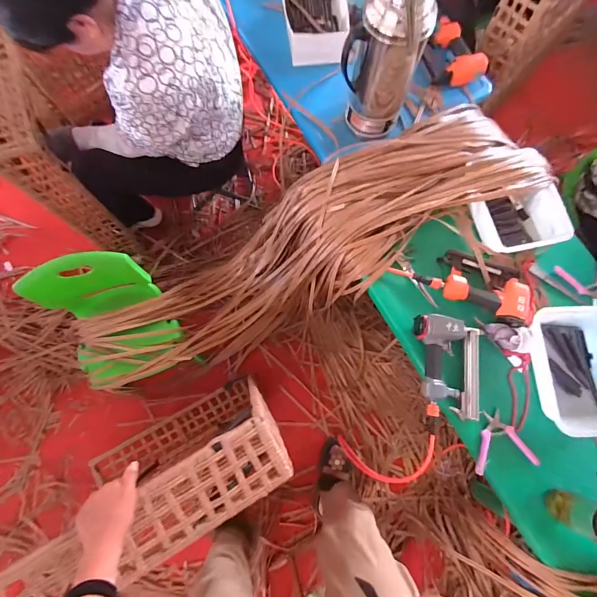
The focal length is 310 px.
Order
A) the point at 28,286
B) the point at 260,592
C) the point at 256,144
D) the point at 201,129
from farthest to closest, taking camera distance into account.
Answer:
the point at 256,144
the point at 260,592
the point at 201,129
the point at 28,286

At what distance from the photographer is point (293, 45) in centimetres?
91.1

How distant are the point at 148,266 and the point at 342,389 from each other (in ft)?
2.85

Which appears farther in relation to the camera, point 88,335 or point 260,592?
point 260,592

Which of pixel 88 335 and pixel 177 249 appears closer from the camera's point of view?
pixel 88 335

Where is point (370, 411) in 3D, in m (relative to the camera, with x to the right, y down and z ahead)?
(0.265, 0.418, 1.160)

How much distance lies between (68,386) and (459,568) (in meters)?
1.45

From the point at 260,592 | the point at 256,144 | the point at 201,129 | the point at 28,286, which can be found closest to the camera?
the point at 28,286

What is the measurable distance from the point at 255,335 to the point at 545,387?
0.84 m

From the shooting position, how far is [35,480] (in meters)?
1.01

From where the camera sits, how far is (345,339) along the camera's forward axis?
1190 millimetres

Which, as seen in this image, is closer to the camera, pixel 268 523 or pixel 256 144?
pixel 268 523

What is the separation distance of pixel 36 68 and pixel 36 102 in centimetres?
13.0

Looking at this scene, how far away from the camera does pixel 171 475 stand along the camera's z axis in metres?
0.56

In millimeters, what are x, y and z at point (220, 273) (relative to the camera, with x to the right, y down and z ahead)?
(-251, -79, 1015)

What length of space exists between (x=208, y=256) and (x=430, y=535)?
4.127 ft

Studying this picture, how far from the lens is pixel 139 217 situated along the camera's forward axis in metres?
1.17

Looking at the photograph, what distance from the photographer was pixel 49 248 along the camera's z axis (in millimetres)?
1286

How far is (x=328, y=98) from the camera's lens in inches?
37.06

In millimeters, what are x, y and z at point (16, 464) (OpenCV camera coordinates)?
(-907, 534, 1009)

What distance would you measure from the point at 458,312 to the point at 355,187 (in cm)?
41.6

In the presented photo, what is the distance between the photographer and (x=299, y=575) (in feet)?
3.36

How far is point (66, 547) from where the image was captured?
520 millimetres
